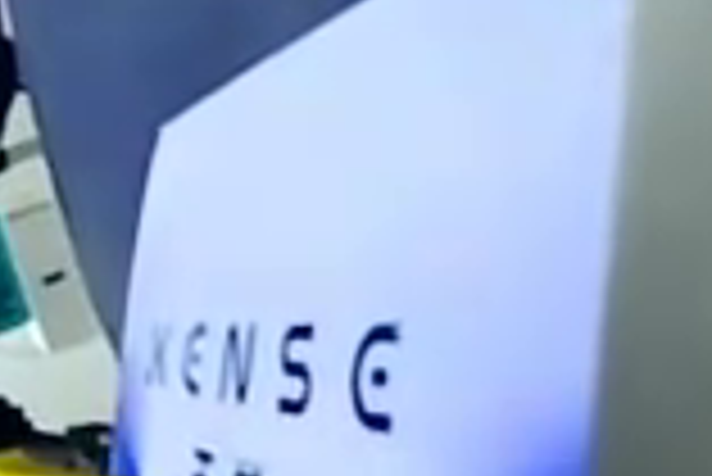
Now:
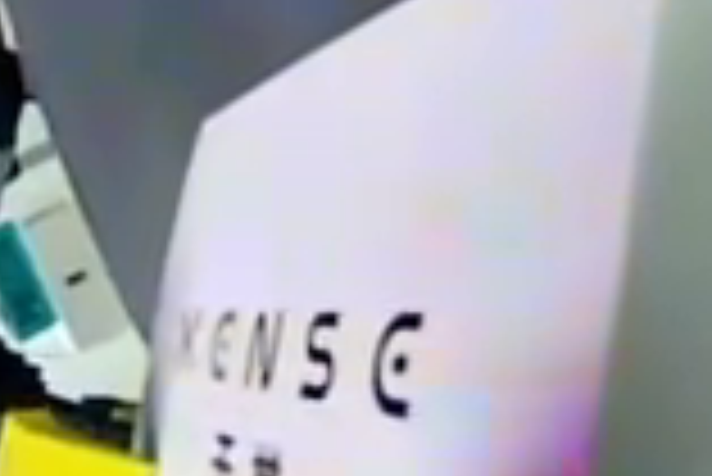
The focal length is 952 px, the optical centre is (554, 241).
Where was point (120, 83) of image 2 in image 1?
[115, 90]
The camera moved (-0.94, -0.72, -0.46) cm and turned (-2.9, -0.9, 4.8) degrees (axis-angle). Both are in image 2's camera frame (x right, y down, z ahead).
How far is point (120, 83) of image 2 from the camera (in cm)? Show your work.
Same point in image 1: (115, 90)
Lens distortion: too large to triangulate
Depth: about 47.9 cm
